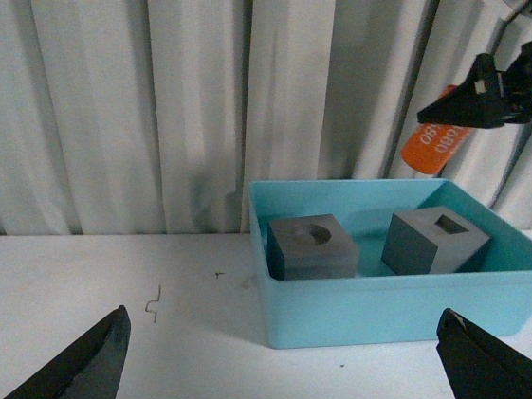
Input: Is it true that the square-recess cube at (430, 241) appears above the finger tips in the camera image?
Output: Yep
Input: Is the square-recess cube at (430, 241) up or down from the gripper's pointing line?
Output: Down
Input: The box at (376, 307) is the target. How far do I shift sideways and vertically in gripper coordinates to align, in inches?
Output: 5.2 in to the right, 7.7 in down
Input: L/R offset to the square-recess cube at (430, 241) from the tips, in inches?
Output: 8.7 in to the right
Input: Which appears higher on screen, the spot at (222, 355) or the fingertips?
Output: The fingertips
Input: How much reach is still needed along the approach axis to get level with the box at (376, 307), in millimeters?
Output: About 224 mm
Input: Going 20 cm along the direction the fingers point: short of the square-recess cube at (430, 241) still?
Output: Yep
